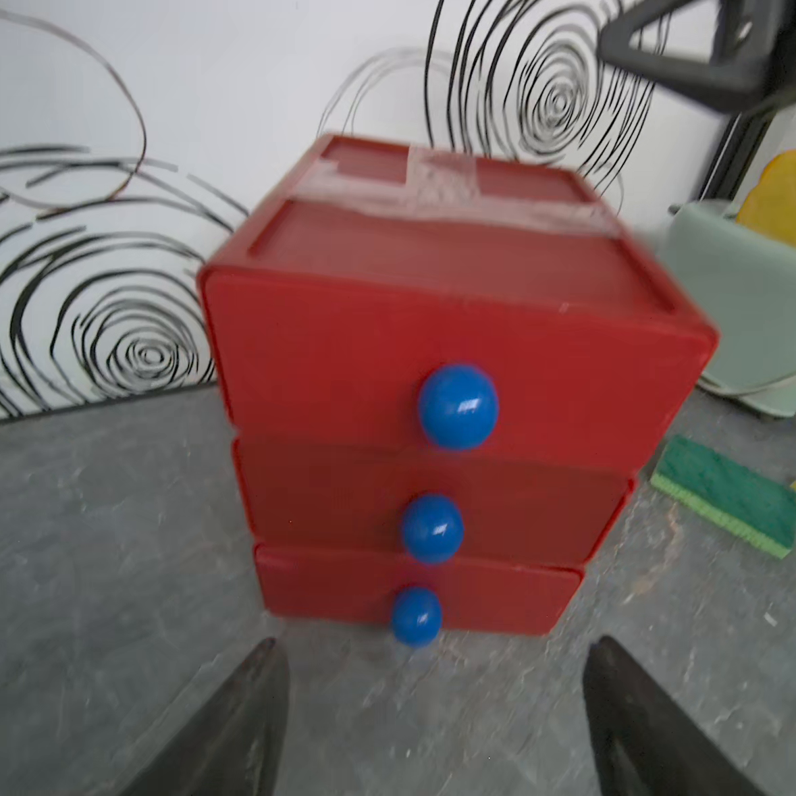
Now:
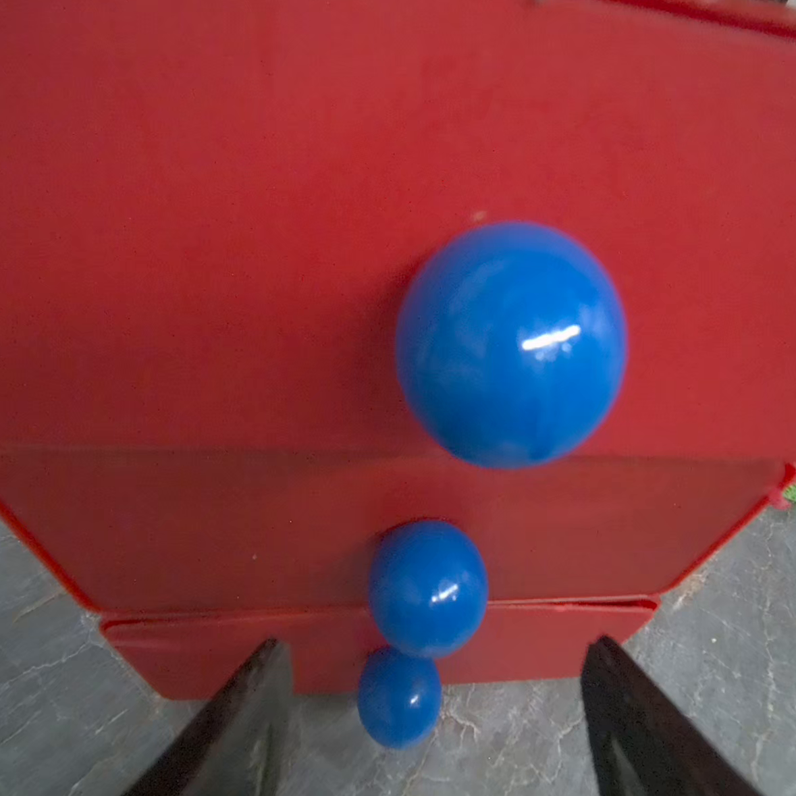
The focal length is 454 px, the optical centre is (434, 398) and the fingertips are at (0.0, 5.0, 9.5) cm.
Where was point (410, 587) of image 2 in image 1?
[422, 524]
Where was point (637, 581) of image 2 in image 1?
[565, 554]
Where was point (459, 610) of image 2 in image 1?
[447, 540]
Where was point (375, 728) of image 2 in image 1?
[399, 632]
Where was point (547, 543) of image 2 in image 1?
[502, 511]
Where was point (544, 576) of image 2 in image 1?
[505, 543]
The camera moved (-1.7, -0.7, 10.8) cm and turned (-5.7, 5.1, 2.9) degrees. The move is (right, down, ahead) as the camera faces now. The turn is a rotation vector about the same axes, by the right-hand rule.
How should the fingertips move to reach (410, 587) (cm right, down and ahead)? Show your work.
Same point in image 1: (422, 524)
Lens distortion: small
With the camera's turn undone = (422, 524) rotated by (5.7, -5.1, -2.9) degrees = (387, 479)
Disparity in y = 479 - 587 = -108 px
Pixels from centre = 479 - 398 = 81 px
Depth = (focal length * move down - pixels from centre * move ahead) / disparity = (454 * (-0.7) - 81 * 10.8) / (-108) = (-317.8 - 874.8) / (-108) = -1192.6 / (-108) = 11.0 cm
Right of the camera ≈ -0.6 cm
Down from the camera ≈ 4.3 cm
From the fingertips = (right, down, depth) - fingertips = (-0.6, 4.3, 11.0) - (0.0, 5.0, 9.5) = (-0.6, -0.7, 1.5) cm
Is that point where the fingertips would close? no
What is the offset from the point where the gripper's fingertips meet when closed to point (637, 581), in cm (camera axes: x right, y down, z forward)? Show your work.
Same point in image 1: (565, 554)
Lens distortion: small
With the camera's turn undone = (565, 554) rotated by (5.7, -5.1, -2.9) degrees = (525, 497)
Disparity in x = 525 - 637 = -112 px
Pixels from centre = 525 - 434 = 91 px
Depth = (focal length * move right - pixels from centre * move ahead) / disparity = (454 * (-1.7) - 91 * 10.8) / (-112) = (-771.8 - 982.8) / (-112) = -1754.6 / (-112) = 15.7 cm
Right of the camera ≈ 7.0 cm
Down from the camera ≈ 5.9 cm
From the fingertips = (right, down, depth) - fingertips = (7.0, 5.9, 15.7) - (0.0, 5.0, 9.5) = (7.0, 0.9, 6.2) cm
Is that point where the fingertips would close? no
